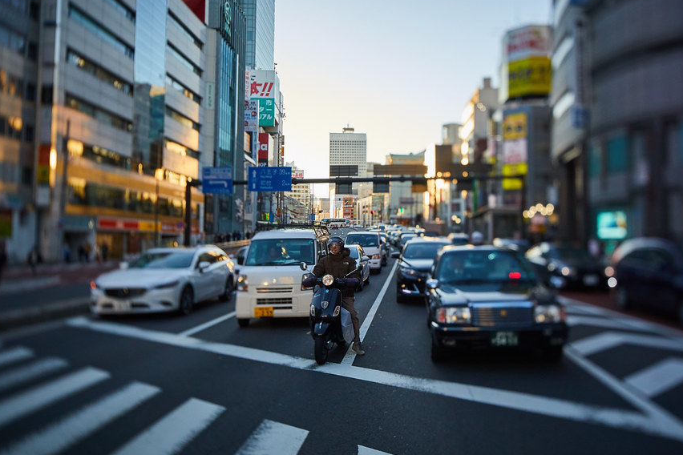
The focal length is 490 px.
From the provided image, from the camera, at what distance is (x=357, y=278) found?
8165 millimetres

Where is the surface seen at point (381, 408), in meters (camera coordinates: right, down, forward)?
(0.44, 2.01, 5.35)

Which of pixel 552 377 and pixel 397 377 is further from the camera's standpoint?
pixel 397 377

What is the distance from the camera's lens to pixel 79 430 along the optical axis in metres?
2.22

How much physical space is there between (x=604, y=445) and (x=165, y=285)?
18.6ft

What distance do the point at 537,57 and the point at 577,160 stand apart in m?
0.85

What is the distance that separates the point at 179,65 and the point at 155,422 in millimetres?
60786

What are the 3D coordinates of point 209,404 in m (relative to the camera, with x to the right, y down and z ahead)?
(-1.37, 1.85, 5.15)

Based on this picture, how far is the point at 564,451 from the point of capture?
143 inches

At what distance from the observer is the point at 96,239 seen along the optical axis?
8.18ft

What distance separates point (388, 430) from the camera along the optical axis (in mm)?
4630

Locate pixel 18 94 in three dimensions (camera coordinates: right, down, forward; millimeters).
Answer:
(-1222, -506, 1917)

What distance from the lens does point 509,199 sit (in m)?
4.43

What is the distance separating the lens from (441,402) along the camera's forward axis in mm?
5334

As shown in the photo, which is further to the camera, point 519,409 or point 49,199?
point 519,409

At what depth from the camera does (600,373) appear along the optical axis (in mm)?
3278

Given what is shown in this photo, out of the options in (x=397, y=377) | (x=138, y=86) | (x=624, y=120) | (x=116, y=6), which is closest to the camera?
(x=624, y=120)

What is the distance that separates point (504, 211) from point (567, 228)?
7.34 feet

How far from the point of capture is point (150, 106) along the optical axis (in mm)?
7085

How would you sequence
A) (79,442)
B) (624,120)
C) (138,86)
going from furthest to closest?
(138,86) > (79,442) > (624,120)

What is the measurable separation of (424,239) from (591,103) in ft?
50.6

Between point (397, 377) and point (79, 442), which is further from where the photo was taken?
point (397, 377)

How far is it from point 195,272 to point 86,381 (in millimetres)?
8464
